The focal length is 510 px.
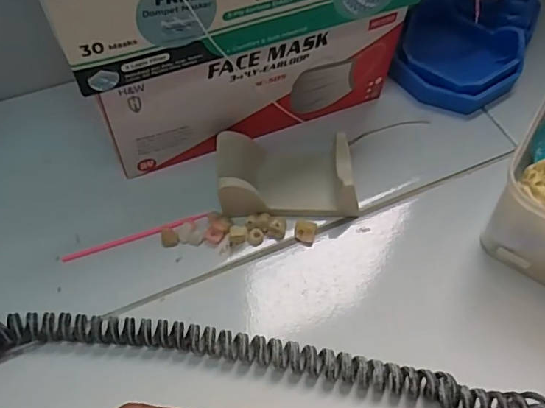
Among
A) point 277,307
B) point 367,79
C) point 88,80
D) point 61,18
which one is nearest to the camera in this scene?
point 61,18

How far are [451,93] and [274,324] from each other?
8.57 inches

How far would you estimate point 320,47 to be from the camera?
31.8 centimetres

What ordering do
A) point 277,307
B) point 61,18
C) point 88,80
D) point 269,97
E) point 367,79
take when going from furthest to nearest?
point 367,79
point 269,97
point 277,307
point 88,80
point 61,18

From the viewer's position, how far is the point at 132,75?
266mm

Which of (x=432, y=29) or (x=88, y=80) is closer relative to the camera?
(x=88, y=80)

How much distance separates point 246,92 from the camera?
1.042 ft

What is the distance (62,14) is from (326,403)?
0.758ft

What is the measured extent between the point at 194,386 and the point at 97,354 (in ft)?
0.188

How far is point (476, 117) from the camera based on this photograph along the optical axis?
388mm

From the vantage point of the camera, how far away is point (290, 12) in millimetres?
279

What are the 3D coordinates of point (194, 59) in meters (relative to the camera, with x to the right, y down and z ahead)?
(-0.042, -0.078, 0.276)

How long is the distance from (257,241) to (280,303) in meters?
0.044

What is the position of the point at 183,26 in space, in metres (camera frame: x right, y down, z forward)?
(-0.044, -0.087, 0.254)

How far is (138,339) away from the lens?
27.8cm

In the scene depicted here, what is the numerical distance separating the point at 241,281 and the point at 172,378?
0.069 metres

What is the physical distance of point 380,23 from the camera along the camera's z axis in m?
0.325

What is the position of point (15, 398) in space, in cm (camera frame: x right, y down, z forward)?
(-13.6, 10.3, 26.7)

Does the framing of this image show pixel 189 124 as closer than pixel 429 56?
Yes

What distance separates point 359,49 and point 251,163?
0.337ft

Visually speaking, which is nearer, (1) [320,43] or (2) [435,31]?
(1) [320,43]

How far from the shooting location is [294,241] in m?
0.324

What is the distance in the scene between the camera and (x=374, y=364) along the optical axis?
10.67 inches
